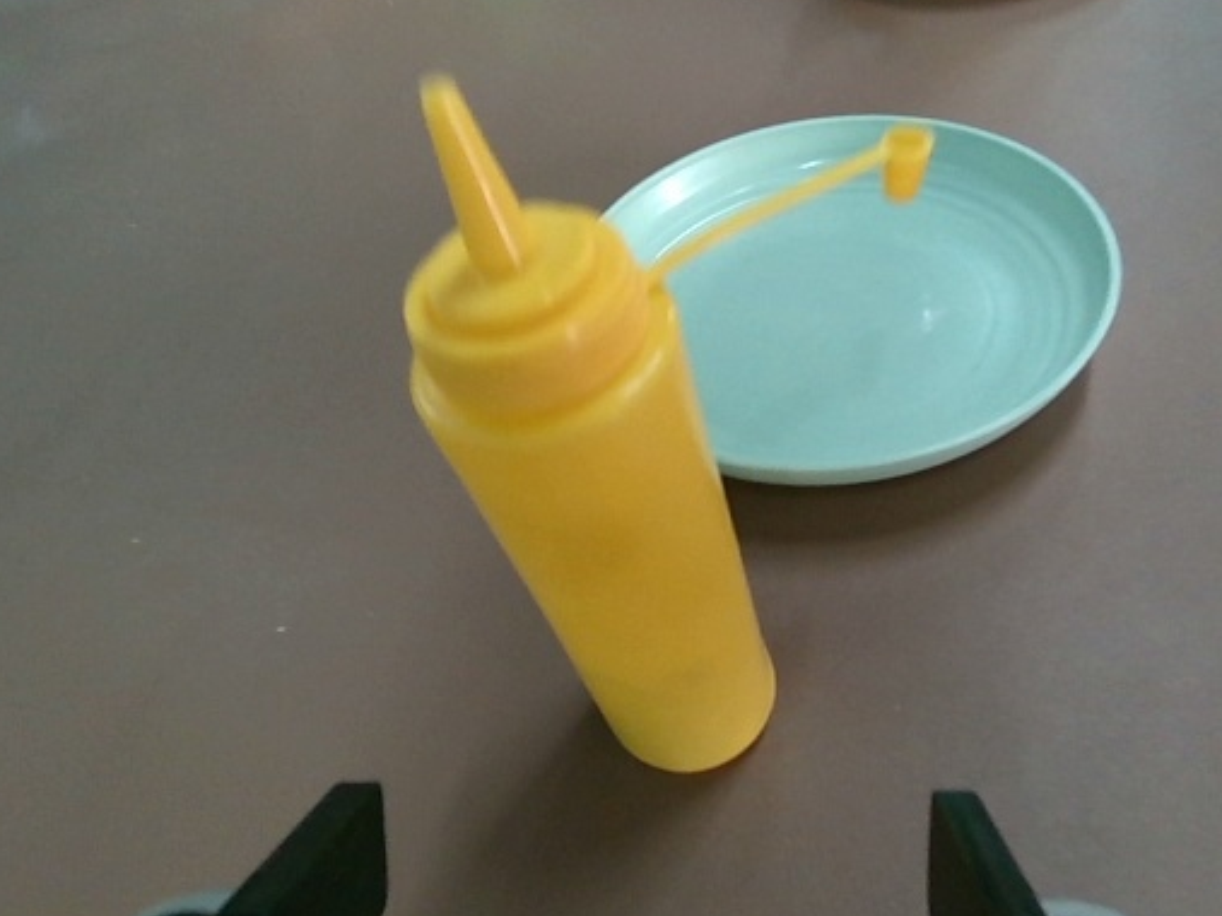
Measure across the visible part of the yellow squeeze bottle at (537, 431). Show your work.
Actual size ≈ 4.2 cm
Endpoints: (447, 456), (693, 389)
Size in pixels = sqrt((693 - 447)^2 + (456 - 389)^2) = 255 px
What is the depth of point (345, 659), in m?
0.283
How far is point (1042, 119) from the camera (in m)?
0.421
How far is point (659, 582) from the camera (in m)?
0.177
